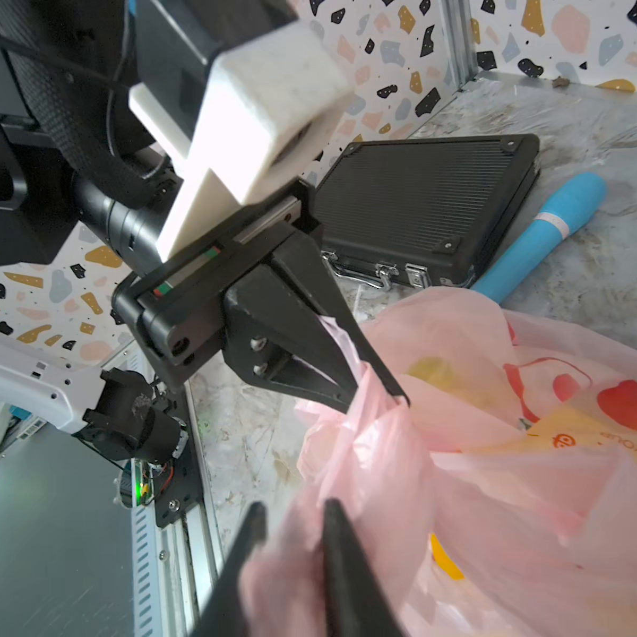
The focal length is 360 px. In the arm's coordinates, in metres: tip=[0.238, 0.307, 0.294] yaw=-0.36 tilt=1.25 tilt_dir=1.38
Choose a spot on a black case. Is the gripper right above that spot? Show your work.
Black case: pixel (418, 204)
Going straight down, the gripper lands at: (459, 619)
Offset right in the picture ≈ 0.072 m, after correcting for the viewing angle (in raw pixels, the point is left of the landing spot)
Offset up in the picture ≈ 0.381 m
Picture right, in the arm's axes = (cos(yaw), sin(yaw)) = (cos(-0.36), sin(-0.36)) = (0.936, -0.352)
Picture up, in the arm's axes = (-sin(yaw), cos(yaw)) = (0.352, 0.936)
Move = offset right · picture right + offset up · picture up = 0.072 · (0.936, -0.352) + 0.381 · (0.352, 0.936) = (0.202, 0.331) m
Target = tip + move = (0.238, 0.307) + (0.202, 0.331) = (0.440, 0.638) m
Length of the move = √(0.202² + 0.331²) = 0.388 m
Lined up (within 0.02 m)? 0.388 ≥ 0.02, so no
